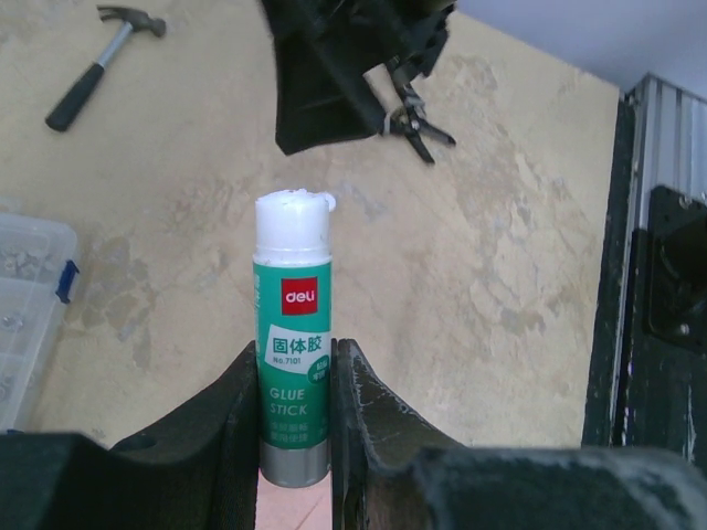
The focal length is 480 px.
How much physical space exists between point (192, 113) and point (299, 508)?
371 mm

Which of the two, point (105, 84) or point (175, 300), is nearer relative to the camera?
point (175, 300)

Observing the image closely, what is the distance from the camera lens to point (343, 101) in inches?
9.40

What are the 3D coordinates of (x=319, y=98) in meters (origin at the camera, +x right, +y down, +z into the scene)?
(-0.018, -0.085, 0.244)

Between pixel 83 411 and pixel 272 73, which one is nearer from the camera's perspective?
pixel 83 411

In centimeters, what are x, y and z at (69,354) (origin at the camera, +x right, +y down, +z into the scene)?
(-21.4, 6.8, 34.4)

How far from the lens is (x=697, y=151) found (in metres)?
0.630

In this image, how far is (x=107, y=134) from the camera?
1.411ft

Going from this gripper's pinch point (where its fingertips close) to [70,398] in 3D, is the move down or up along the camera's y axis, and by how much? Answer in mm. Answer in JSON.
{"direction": "down", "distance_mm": 71}

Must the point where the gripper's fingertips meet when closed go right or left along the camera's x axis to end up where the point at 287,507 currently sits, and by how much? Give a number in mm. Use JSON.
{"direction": "left", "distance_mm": 33}

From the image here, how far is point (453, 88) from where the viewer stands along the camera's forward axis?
57.5 cm

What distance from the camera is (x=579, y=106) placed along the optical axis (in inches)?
24.50

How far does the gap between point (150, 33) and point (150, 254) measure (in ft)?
0.856

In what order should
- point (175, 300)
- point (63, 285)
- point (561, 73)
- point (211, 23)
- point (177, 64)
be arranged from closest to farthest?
point (63, 285) → point (175, 300) → point (177, 64) → point (211, 23) → point (561, 73)

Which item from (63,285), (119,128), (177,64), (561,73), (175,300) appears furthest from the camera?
(561,73)

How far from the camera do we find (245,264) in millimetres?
411

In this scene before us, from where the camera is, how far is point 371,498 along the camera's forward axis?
61 millimetres

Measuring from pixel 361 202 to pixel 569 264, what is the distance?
0.752 ft

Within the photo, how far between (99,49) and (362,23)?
37.7 cm

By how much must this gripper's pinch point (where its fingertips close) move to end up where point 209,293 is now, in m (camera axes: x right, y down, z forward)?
(-0.106, -0.002, 0.245)

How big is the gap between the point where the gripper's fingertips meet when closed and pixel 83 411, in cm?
27.0

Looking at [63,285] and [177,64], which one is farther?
[177,64]

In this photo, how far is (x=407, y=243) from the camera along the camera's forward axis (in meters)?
0.464

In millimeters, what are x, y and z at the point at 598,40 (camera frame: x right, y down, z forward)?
(331, -305, 656)

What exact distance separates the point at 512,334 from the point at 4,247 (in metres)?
0.427

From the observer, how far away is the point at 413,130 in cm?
51.7

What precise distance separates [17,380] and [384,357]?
10.64 inches
